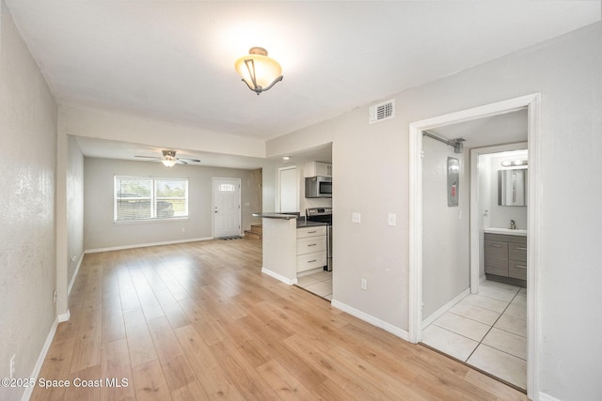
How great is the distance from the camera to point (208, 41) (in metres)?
1.62

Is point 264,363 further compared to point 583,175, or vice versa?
point 264,363

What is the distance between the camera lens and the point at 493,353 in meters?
2.12

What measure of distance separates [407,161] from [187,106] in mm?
2553

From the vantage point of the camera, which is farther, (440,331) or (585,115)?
(440,331)

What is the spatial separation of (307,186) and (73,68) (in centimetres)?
400

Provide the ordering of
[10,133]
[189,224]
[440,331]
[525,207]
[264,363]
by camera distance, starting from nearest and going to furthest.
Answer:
[10,133] → [264,363] → [440,331] → [525,207] → [189,224]

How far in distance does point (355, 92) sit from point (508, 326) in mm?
2999

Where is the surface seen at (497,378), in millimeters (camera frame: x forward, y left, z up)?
(1824, -1509, -1375)

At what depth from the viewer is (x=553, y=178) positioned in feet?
5.16

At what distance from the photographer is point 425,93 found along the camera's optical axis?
7.25 feet

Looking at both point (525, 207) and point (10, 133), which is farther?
point (525, 207)

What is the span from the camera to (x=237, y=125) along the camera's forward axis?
3.58 m

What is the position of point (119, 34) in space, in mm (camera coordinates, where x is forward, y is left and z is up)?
(1553, 1186, 1090)

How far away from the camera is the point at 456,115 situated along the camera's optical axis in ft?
6.55

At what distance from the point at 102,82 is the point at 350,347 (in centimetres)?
339

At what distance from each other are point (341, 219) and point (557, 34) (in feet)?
7.46

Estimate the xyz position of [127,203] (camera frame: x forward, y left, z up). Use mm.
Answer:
(6469, 4735, -77)

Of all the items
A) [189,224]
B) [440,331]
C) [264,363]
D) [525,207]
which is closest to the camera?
[264,363]

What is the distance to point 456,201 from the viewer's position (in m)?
3.16

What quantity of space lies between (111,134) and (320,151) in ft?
9.86

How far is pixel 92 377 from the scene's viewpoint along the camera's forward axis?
1.84m

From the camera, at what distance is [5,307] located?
1334mm
